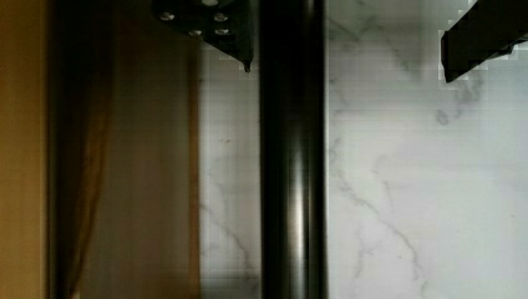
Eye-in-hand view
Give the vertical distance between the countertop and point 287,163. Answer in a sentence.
It's 85mm up.
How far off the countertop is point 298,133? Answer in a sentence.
It's 85mm up.
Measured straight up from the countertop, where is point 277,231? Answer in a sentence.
Its height is 85mm.
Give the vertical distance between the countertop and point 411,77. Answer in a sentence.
It's 0mm up.
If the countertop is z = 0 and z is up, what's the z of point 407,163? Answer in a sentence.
Its height is 0mm.
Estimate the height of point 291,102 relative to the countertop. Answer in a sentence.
Its height is 85mm.
